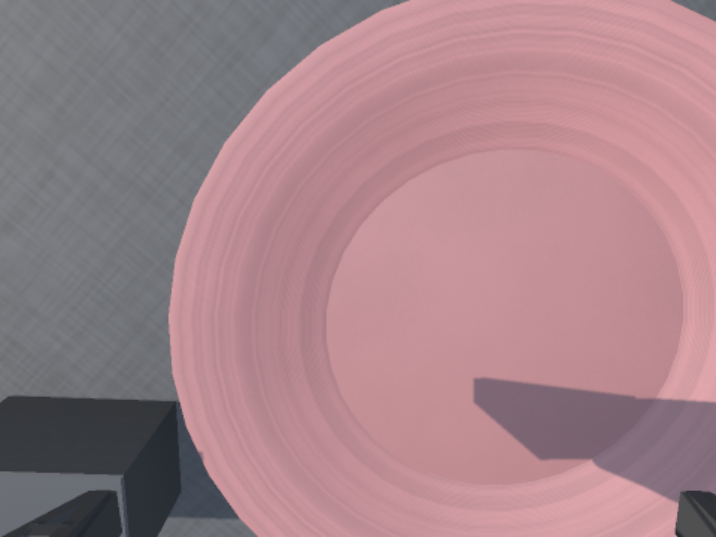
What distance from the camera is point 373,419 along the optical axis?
0.208 m

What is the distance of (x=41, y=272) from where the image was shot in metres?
0.203

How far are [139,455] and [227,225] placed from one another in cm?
7.6

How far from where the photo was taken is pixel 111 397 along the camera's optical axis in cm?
21.5

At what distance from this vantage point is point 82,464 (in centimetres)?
17.6

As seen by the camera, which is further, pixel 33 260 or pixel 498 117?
pixel 33 260

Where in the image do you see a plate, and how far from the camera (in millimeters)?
(518,278), 192 millimeters

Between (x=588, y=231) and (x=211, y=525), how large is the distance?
0.583ft

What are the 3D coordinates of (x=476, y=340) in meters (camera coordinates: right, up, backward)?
(0.041, -0.025, -0.199)

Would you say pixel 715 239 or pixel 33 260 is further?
pixel 33 260

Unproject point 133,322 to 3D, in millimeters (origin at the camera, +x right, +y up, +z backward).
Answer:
(-78, -19, -207)

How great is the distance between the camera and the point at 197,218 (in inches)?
6.71

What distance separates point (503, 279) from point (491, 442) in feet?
0.203

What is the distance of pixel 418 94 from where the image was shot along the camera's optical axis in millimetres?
169

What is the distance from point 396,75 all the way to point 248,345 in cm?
9.6

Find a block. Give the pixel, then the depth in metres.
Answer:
(52,464), 0.176 metres

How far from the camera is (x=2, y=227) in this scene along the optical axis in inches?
7.85

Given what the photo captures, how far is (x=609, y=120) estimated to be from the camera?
0.172 meters
